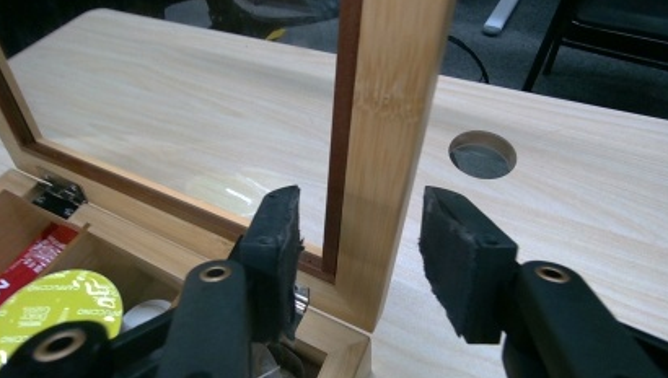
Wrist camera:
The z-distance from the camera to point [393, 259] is 120 millimeters.
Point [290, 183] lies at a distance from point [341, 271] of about 156 millimeters.
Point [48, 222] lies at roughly 222 millimeters from the camera.
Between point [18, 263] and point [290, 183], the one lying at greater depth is point [290, 183].
